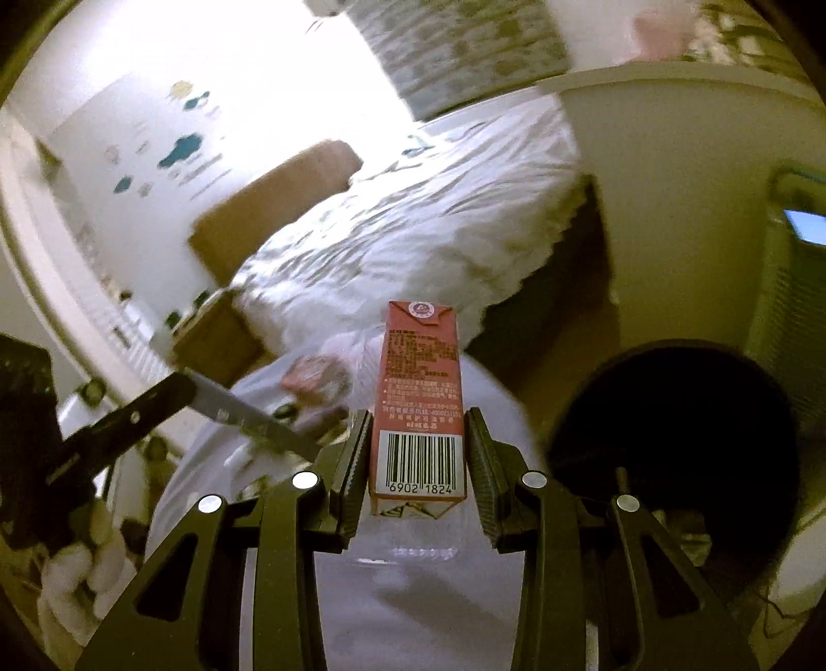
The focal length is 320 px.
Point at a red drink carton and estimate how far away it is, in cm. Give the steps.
Pixel: (418, 382)
Edges: (374, 409), (463, 409)
Apparent span = 463 - 374 = 89 px
Actual span: about 3.3 cm
Depth = focal length * actual span / apparent span = 320 * 3.3 / 89 = 11.9 cm
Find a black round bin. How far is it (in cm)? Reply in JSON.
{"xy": [670, 439], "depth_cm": 29.5}
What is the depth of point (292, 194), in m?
2.251
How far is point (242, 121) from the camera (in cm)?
188.1
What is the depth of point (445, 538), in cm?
17.9
